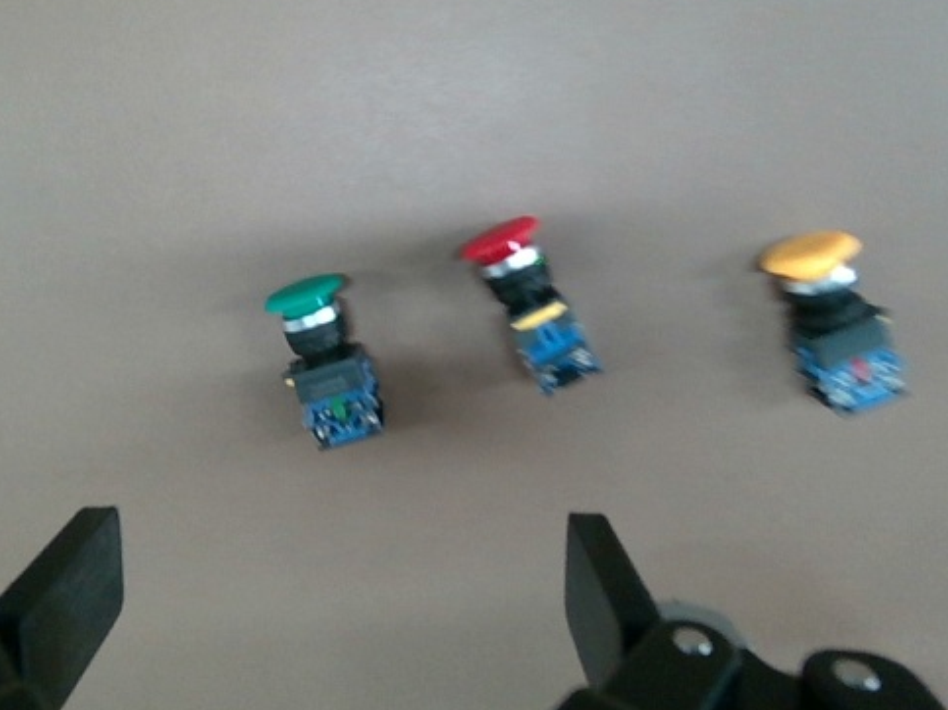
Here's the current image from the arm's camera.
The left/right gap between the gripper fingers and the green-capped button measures 0.04m to the left.
